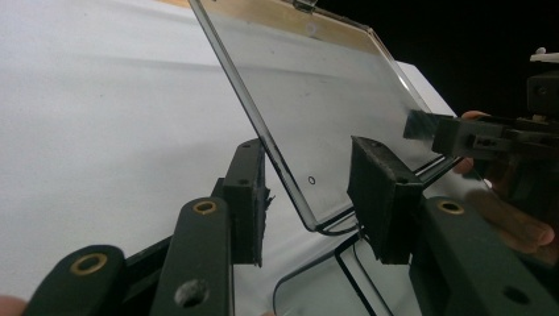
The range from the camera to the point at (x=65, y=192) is 4 inches.
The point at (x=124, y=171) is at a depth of 4 inches.
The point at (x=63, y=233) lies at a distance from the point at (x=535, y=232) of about 11 inches.
